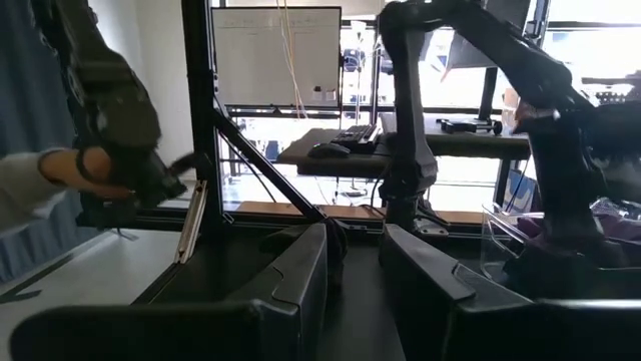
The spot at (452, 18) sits 47.6 cm from the camera.
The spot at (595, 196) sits 40.0 cm from the camera.
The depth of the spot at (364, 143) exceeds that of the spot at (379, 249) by 45.1 cm.
